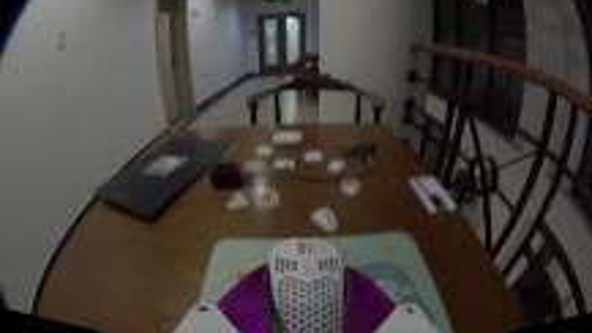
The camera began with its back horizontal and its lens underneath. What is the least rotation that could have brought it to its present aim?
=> 61°
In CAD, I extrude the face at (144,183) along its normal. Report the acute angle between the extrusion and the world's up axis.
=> 2°
